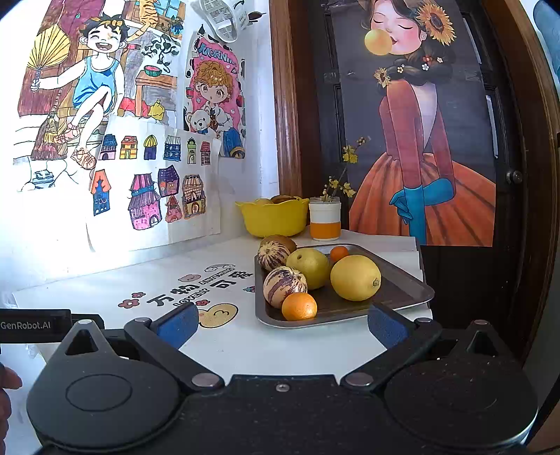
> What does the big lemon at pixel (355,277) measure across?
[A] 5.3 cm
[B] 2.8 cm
A
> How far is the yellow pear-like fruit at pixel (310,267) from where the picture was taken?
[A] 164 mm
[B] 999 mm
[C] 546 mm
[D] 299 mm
D
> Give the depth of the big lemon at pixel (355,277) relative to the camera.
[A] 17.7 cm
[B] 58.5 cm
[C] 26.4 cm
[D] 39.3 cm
C
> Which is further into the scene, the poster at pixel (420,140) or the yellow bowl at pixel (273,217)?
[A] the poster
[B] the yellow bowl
A
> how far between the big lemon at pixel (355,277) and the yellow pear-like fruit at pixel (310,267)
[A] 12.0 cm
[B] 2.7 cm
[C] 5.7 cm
C
